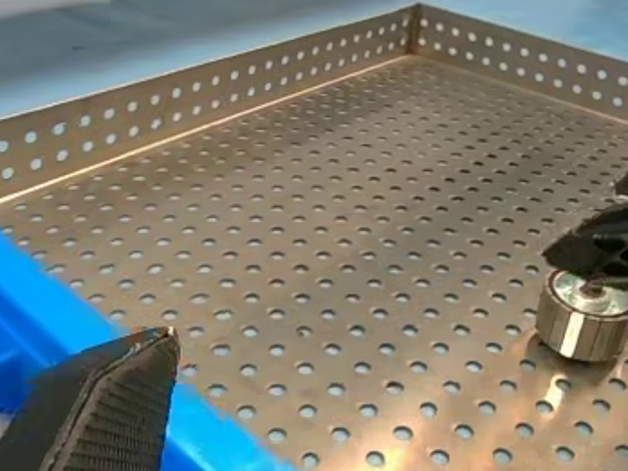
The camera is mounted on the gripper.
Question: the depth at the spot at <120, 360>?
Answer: Approx. 3.4 inches.

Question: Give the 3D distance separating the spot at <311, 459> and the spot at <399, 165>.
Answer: Approx. 8.3 inches.

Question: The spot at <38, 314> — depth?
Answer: Approx. 7.5 inches.

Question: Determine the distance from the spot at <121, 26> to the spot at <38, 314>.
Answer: Approx. 17.6 inches.

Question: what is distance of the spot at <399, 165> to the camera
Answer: Approx. 15.7 inches.

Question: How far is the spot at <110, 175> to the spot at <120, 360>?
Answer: Approx. 12.1 inches.

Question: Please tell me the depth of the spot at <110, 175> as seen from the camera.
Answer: Approx. 14.9 inches.

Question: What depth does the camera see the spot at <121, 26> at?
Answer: Approx. 23.1 inches.

